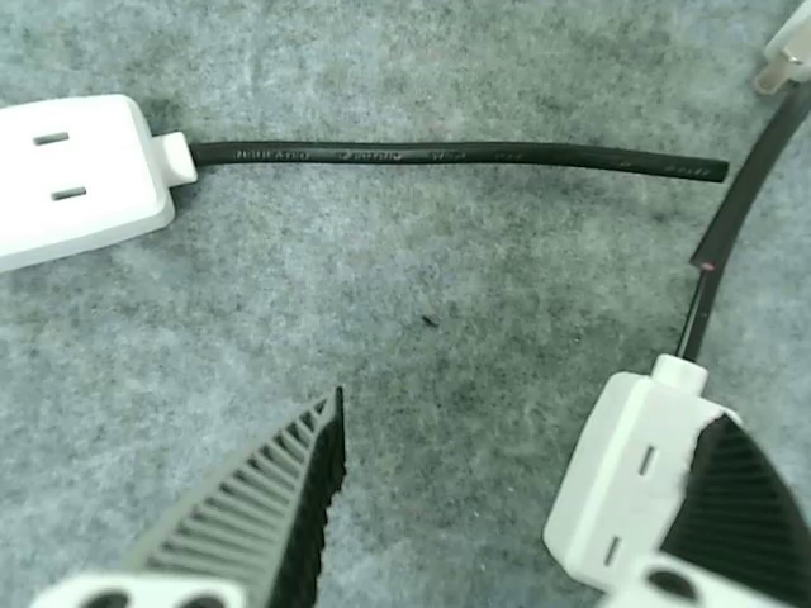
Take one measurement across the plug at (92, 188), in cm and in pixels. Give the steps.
Actual size ≈ 3.2 cm
Opposite edges: (75, 98), (103, 246)
Size in the image = √((103 - 75)² + (246 - 98)²) = 151 px
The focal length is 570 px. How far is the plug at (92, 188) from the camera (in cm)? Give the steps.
Depth = focal length · actual size / size in the image = 570 · 3.2 / 151 = 12.1 cm
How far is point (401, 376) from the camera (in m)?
0.15
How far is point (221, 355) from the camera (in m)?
0.14
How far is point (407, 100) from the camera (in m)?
0.15
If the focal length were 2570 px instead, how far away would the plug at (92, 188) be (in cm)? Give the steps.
Depth = focal length · actual size / size in the image = 2570 · 3.2 / 151 = 54.5 cm
